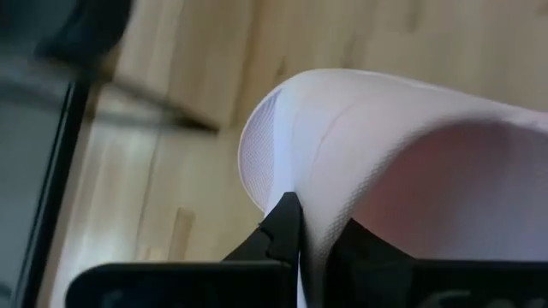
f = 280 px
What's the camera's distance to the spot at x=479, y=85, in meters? 0.230 m.
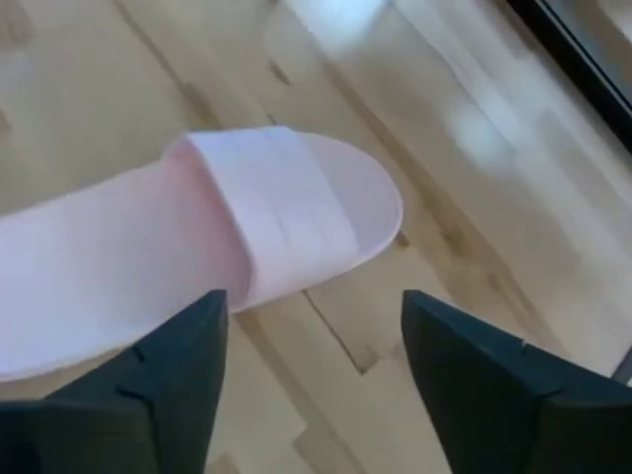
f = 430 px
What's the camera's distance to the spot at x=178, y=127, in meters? 0.267 m.
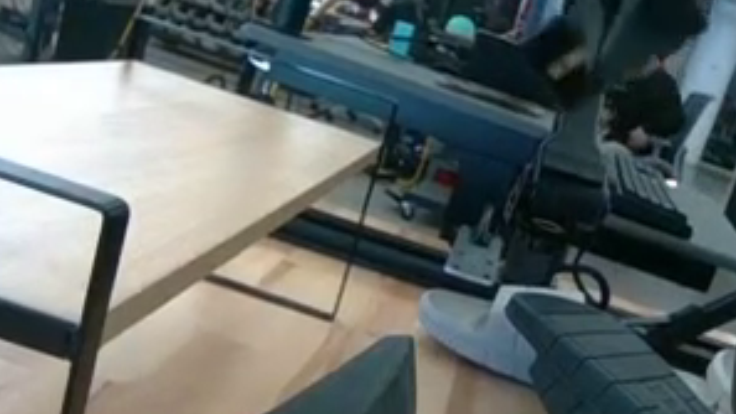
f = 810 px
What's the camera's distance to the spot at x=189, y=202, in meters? 0.397 m.
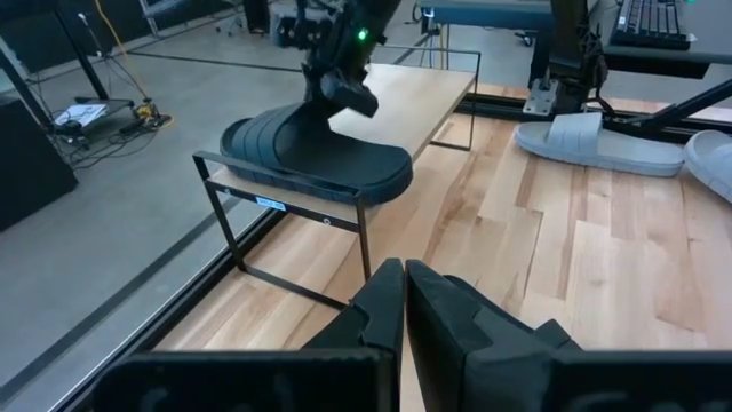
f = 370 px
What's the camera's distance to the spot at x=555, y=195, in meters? 0.517 m.
